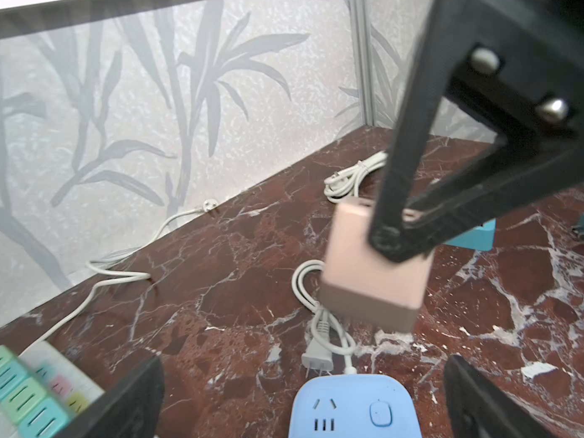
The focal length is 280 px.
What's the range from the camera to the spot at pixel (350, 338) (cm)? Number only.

29.4

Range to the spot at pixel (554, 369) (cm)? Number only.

23.3

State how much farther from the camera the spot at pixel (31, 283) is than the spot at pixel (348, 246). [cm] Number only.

40.1

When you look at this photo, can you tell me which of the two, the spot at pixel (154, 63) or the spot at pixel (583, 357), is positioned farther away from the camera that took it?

spot at pixel (154, 63)

